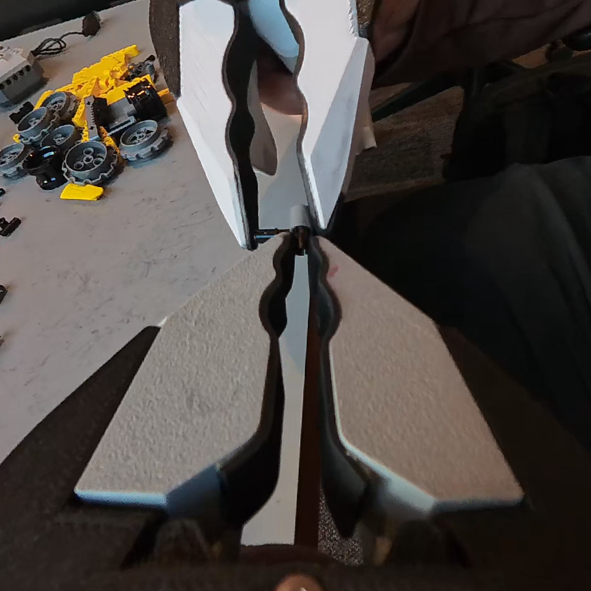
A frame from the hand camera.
- Compute the depth of the spot at (335, 43) in camera coordinates. Answer in a sentence.
- The depth is 14.8 centimeters.
- Compute the depth of the spot at (26, 18) in camera coordinates. Answer in a sentence.
- The depth is 62.7 centimeters.
- Compute the depth of the spot at (443, 369) in camera coordinates. Answer in a sentence.
- The depth is 8.5 centimeters.
- Compute the depth of the spot at (217, 59) in camera coordinates. Answer in a sentence.
- The depth is 16.6 centimeters.
- Compute the depth of the spot at (78, 141) in camera coordinates. Answer in a sentence.
- The depth is 37.0 centimeters.
- Compute the depth of the spot at (93, 292) in camera coordinates. Answer in a sentence.
- The depth is 27.1 centimeters.
